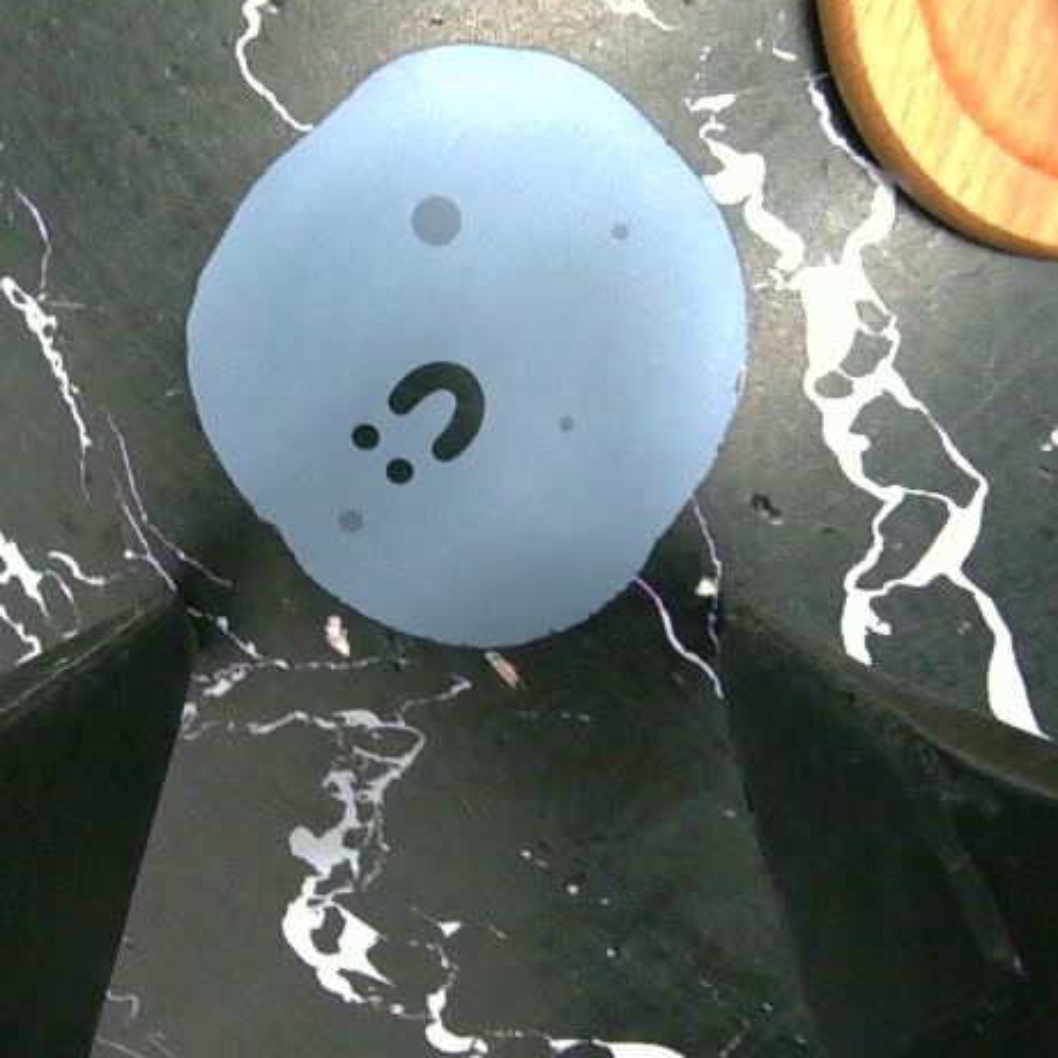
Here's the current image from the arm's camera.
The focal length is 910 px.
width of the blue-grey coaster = 8 centimeters
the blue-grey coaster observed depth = 14 centimeters
